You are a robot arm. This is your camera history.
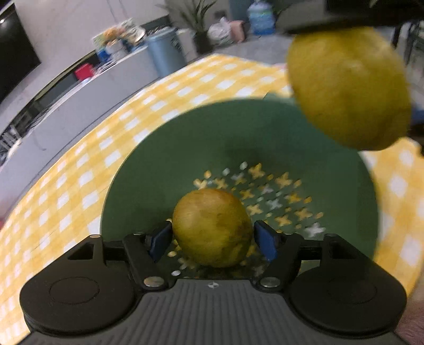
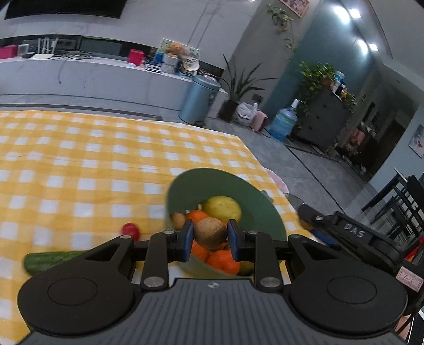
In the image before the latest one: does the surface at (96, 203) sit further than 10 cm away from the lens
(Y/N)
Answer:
Y.
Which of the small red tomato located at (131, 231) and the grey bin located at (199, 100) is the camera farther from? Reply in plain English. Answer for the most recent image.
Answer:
The grey bin sits farther back.
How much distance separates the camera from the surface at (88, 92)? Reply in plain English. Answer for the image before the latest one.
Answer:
I'd estimate 117.7 cm.
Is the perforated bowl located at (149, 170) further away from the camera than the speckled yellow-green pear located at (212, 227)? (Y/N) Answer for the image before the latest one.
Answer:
Y.
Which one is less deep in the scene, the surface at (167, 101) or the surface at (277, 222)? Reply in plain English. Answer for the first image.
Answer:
The surface at (277, 222).
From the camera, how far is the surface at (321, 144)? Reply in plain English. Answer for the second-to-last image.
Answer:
The surface at (321, 144) sits about 15.3 cm away.
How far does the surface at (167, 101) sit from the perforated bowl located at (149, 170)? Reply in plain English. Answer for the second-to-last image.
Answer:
I'd say 24.4 cm.
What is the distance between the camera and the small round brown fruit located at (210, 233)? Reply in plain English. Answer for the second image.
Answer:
13.5 cm from the camera.
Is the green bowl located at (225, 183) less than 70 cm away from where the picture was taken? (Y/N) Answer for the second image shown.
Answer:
Y.
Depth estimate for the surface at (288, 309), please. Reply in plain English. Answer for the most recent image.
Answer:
Maybe 4.9 cm.
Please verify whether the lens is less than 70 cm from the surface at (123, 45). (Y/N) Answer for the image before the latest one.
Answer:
N.
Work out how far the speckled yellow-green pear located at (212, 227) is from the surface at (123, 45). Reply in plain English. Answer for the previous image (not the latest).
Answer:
It comes to 178.4 cm.
